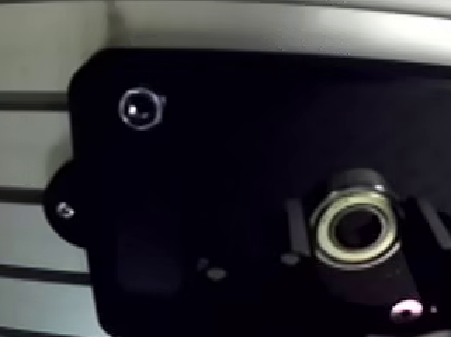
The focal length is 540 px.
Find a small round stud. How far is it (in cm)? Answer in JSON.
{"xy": [142, 108], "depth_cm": 21.3}
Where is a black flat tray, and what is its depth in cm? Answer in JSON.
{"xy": [231, 150], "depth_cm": 22.5}
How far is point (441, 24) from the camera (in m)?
0.213
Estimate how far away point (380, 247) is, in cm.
17.7
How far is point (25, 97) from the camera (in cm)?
23.1
